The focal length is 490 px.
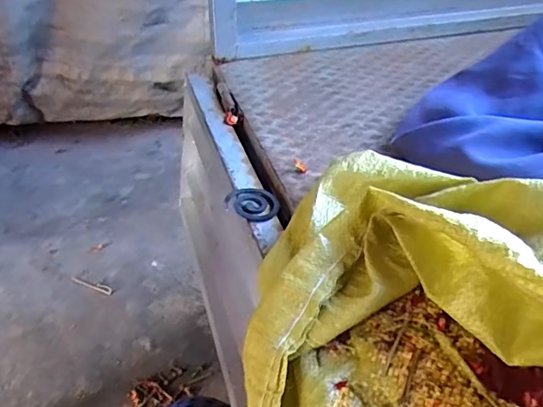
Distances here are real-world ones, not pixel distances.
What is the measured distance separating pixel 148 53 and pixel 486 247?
1602 mm

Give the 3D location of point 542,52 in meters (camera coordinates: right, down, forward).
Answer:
(0.354, -0.198, 0.656)

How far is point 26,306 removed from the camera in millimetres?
1317

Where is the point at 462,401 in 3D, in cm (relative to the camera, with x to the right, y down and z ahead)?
(14.0, 14.6, 36.8)

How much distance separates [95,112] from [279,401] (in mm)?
2051

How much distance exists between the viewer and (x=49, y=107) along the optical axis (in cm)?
229.7

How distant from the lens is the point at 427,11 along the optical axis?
973 millimetres

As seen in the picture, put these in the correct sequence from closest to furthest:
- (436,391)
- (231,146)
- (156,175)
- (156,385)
(436,391) < (231,146) < (156,385) < (156,175)

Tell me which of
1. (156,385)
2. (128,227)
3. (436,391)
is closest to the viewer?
(436,391)

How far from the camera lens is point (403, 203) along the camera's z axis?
43.2 centimetres

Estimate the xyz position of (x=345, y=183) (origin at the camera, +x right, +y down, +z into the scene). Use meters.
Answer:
(0.076, -0.021, 0.514)

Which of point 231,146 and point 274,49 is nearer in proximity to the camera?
point 231,146

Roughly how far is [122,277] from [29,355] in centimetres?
30.6

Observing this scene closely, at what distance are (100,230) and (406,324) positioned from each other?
1.341 metres

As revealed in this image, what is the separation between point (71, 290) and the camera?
133.7 cm

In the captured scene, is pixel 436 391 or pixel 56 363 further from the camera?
pixel 56 363

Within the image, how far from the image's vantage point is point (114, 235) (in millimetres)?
1534

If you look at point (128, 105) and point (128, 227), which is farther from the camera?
point (128, 105)

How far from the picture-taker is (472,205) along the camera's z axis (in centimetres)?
46.9

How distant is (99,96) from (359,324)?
75.70 inches

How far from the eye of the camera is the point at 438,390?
37.9 cm

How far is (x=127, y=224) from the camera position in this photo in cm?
156.8

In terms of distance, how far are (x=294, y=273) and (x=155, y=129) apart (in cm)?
185.9
